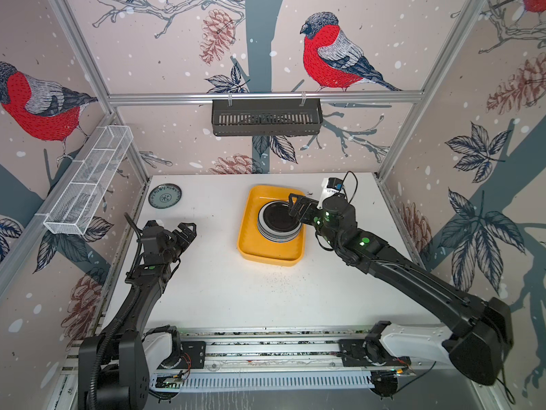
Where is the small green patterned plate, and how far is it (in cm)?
(165, 195), 115.0 cm
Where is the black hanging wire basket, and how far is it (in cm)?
(230, 117), 95.3 cm
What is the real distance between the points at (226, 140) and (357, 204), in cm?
65.9
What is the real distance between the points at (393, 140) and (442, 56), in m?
0.35
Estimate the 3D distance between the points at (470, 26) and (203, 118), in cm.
92.5
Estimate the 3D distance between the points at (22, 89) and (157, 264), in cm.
55.8
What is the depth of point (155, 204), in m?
1.12
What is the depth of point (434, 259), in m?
0.92
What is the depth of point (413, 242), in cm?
103.2
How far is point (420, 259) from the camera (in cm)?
99.2
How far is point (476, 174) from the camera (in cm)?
72.1
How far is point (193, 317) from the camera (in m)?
0.82
